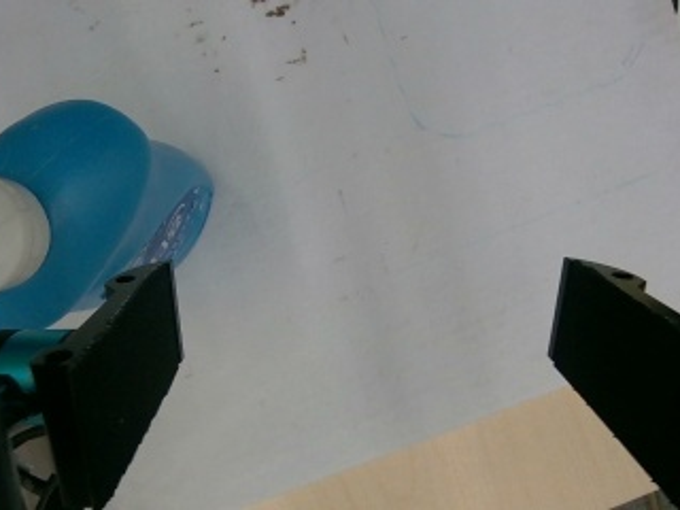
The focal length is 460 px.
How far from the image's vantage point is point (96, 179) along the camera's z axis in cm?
13.7

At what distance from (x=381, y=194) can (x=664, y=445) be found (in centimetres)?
25.7

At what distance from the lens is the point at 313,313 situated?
32.0cm

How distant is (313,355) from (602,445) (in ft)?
0.80

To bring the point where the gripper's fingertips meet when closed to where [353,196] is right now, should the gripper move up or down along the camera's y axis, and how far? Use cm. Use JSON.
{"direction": "up", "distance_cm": 4.6}

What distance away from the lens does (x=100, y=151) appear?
13.9 cm

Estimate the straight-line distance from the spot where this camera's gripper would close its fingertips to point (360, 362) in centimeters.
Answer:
22.5

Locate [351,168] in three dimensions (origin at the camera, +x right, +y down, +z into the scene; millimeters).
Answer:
(7, -58, 314)

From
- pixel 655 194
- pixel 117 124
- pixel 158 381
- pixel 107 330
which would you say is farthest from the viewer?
pixel 655 194

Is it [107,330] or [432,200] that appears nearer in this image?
[107,330]

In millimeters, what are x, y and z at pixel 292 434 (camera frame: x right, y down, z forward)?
(-34, 127, 325)

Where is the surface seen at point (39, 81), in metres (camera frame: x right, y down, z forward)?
(-0.193, -0.111, 0.284)

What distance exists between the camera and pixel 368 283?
1.060ft

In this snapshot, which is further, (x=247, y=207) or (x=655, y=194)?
(x=655, y=194)

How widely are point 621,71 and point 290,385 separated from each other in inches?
12.67

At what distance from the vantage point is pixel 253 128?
304 millimetres

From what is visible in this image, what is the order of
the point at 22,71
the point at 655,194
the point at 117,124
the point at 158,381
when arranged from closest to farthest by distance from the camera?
the point at 158,381 < the point at 117,124 < the point at 22,71 < the point at 655,194

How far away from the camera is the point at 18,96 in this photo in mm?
283

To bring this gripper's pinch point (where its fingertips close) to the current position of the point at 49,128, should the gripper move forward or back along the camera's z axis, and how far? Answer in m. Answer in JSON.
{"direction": "forward", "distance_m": 0.021}

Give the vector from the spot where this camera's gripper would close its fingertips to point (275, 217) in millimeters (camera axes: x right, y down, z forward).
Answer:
(-47, -31, 198)

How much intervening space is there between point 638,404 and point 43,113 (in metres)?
0.17

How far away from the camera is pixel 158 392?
3.53 inches

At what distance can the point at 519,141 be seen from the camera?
32.8cm

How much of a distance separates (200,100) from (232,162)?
45mm

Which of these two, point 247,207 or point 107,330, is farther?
point 247,207

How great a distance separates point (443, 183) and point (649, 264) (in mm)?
168

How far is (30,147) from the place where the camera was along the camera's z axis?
0.13 metres
